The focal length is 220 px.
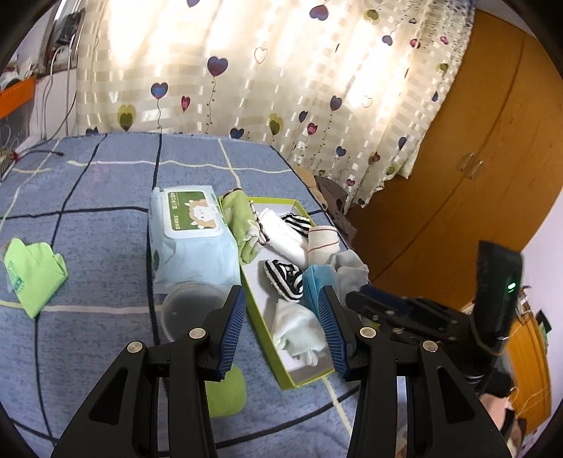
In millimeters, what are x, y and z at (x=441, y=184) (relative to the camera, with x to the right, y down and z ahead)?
(706, -228, 734)

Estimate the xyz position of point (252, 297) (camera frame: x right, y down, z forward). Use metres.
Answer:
(-0.030, 0.066, 0.228)

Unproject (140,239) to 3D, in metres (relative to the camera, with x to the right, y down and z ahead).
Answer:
(-0.187, 0.005, 0.248)

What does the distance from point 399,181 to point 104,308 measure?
1125 mm

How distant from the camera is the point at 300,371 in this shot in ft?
0.678

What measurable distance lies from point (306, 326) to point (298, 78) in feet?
2.192

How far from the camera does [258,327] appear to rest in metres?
0.219

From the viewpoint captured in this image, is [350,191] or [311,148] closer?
[311,148]

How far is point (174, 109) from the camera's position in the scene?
1.549ft

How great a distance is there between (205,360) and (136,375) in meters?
0.028

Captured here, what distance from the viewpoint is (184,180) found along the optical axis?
0.369 metres

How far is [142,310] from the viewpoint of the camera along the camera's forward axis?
192 millimetres

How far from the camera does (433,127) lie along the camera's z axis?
2.335ft

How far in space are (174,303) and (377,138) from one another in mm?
940

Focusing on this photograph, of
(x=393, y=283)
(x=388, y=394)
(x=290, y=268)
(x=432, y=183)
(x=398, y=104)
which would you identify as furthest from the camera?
(x=393, y=283)

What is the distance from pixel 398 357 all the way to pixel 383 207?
106.5 centimetres

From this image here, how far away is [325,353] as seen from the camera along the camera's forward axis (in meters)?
0.234

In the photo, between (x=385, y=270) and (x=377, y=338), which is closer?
(x=377, y=338)

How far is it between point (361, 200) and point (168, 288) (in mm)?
993

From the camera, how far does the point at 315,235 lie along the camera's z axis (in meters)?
0.306

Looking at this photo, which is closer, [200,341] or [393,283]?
[200,341]

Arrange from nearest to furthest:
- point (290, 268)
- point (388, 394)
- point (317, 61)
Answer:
1. point (388, 394)
2. point (290, 268)
3. point (317, 61)

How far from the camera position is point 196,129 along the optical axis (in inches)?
23.05
